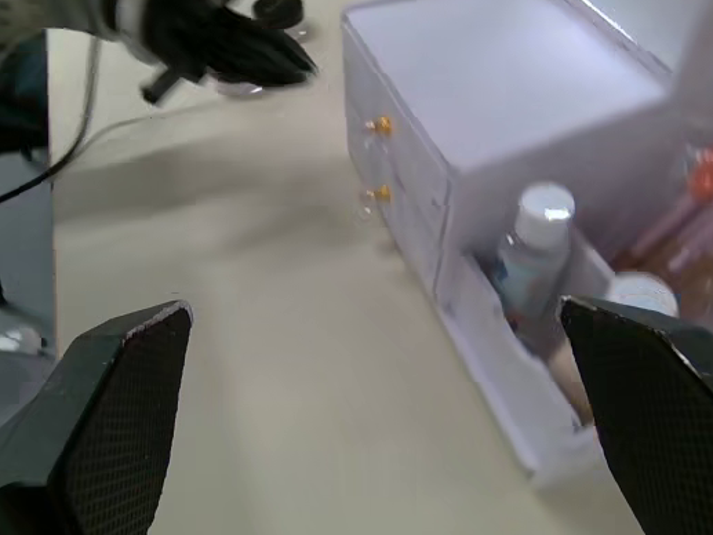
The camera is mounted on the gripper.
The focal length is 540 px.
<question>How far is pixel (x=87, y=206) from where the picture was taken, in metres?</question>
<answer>It's 0.406 m away.</answer>
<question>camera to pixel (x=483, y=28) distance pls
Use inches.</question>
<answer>12.5 in from the camera.</answer>
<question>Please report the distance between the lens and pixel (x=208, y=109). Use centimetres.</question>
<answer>Estimated at 47.3 cm.</answer>
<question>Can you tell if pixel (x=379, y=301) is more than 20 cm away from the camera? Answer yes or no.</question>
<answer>Yes</answer>
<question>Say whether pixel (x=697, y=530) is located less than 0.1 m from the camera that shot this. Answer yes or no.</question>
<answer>Yes</answer>
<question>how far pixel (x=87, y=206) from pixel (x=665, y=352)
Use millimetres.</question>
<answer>About 419 mm, straight-line.</answer>
